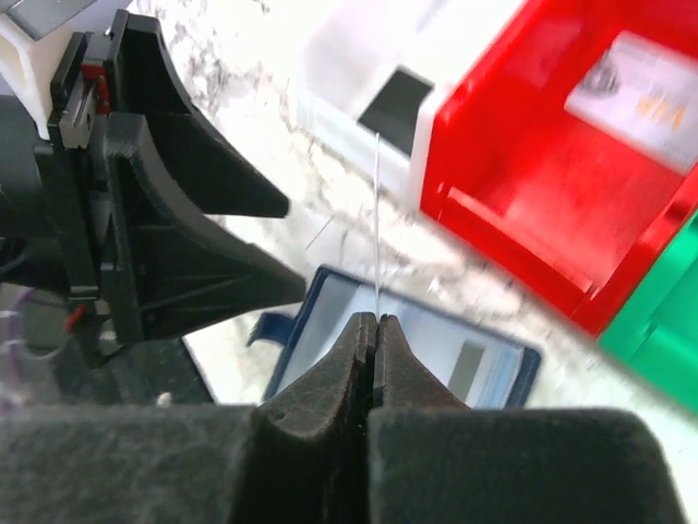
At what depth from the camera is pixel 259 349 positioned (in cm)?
34.6

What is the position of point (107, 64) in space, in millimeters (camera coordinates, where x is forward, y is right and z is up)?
(180, -87, 72)

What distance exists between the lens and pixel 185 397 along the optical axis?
1.202ft

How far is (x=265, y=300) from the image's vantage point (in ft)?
0.774

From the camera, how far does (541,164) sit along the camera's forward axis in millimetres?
276

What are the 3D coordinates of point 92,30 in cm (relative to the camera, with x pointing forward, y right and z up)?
(21.2, -10.9, 9.9)

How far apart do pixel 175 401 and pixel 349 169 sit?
0.218 m

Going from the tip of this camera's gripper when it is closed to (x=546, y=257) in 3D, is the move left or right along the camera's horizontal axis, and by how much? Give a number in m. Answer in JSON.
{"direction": "right", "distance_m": 0.087}

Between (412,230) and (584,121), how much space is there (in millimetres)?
124

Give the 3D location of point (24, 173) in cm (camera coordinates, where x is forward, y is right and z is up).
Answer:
(18.1, -11.6, 3.2)

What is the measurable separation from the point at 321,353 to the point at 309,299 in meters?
0.040

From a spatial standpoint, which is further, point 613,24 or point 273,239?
point 273,239

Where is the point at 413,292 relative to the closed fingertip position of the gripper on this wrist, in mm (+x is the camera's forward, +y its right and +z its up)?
(151, 32, 1)

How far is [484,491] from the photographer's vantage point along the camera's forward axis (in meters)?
0.029

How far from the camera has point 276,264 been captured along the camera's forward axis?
0.744 feet

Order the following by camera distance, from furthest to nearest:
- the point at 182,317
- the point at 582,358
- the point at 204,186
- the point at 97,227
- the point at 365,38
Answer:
the point at 365,38
the point at 204,186
the point at 582,358
the point at 182,317
the point at 97,227

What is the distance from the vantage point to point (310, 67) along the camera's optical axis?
312 mm

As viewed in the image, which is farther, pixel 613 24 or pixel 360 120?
pixel 360 120

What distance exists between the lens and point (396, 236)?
31.6 cm

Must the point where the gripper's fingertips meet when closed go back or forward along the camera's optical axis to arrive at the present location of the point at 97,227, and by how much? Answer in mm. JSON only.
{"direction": "forward", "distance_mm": 41}

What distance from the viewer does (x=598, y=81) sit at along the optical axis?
0.271 meters

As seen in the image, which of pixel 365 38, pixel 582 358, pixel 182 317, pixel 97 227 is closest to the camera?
pixel 97 227

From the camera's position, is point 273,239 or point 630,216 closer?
point 630,216

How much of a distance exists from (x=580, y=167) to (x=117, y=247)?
24.1 cm

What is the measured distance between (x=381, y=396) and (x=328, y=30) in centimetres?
28.5

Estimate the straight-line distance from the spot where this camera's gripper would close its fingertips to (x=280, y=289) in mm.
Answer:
94
